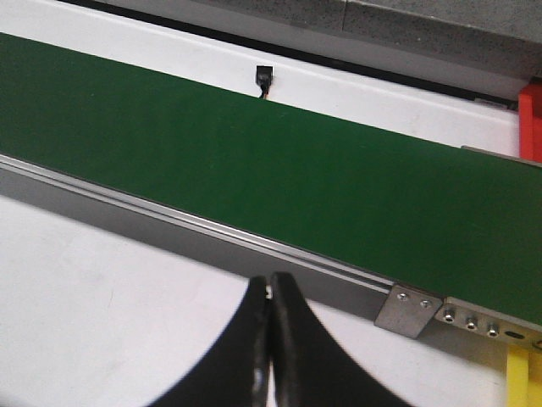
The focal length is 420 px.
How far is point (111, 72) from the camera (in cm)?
42.5
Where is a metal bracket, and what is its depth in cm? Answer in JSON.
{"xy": [407, 309], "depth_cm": 29.9}
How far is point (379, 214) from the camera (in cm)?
32.0
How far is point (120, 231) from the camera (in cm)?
38.0
